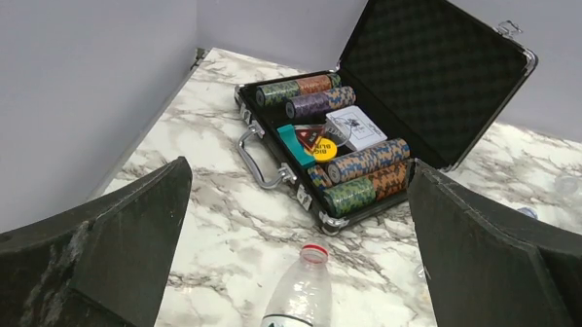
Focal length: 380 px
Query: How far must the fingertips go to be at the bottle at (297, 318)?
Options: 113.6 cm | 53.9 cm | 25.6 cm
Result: 25.6 cm
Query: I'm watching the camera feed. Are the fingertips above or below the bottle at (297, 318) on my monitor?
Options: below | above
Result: above
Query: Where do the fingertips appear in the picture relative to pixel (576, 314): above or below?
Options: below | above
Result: above
